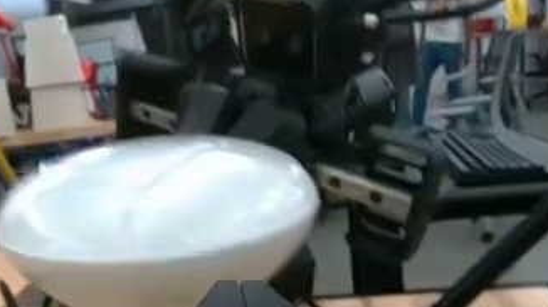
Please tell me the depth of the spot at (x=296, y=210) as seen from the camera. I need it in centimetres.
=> 14.7
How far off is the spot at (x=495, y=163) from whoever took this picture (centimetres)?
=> 108.2
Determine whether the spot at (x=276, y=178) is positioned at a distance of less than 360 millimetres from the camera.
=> Yes
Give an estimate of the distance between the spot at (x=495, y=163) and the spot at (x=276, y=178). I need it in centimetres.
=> 101.0
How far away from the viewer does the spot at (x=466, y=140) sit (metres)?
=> 1.318
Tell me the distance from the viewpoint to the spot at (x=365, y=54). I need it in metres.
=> 0.282
